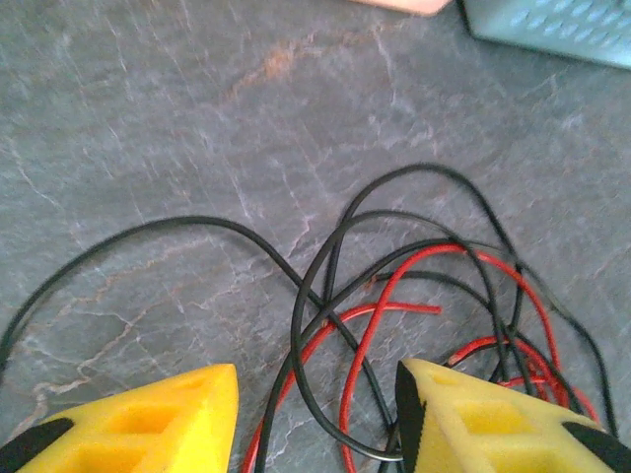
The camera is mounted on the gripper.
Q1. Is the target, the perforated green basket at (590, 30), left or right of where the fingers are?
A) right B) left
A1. A

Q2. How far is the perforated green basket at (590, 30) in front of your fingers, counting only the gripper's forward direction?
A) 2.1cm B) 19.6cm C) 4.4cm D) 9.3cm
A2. B

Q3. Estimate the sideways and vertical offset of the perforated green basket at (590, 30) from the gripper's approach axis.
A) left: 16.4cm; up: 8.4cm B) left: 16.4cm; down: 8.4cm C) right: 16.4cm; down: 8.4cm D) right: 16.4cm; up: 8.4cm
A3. D

